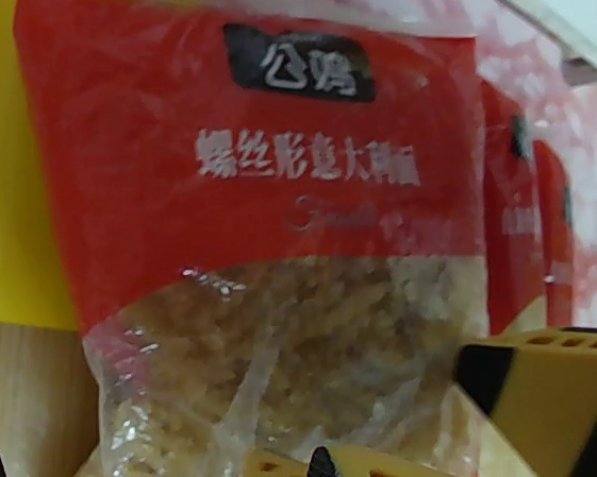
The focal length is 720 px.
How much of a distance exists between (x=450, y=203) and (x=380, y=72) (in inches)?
1.87

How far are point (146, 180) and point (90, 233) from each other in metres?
0.02

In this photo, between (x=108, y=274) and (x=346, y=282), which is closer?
(x=108, y=274)

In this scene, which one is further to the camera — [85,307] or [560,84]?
[560,84]

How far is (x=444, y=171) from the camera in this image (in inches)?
9.04

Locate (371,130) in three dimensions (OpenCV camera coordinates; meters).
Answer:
(0.022, -0.031, 0.212)

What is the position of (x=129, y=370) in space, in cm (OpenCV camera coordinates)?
(-4.1, 3.3, 17.3)

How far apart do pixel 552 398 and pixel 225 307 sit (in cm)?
11.1

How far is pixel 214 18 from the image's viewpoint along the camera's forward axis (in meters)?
0.20

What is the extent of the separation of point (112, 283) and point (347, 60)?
0.10 metres

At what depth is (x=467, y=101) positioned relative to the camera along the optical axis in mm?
247

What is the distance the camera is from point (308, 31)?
0.21m

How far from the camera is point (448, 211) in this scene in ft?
0.75

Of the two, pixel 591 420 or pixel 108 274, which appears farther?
pixel 591 420

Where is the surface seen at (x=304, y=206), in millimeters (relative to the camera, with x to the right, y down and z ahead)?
(2, -8, 193)

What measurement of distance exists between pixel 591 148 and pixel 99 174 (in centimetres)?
52.1

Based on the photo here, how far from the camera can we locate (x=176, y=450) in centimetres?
18.6

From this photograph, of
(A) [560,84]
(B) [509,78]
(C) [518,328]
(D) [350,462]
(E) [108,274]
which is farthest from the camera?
(A) [560,84]

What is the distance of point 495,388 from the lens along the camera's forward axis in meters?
0.23

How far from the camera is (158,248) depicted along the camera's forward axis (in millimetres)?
172

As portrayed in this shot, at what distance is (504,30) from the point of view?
48.1cm

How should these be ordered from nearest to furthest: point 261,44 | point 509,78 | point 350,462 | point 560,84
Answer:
point 350,462 < point 261,44 < point 509,78 < point 560,84
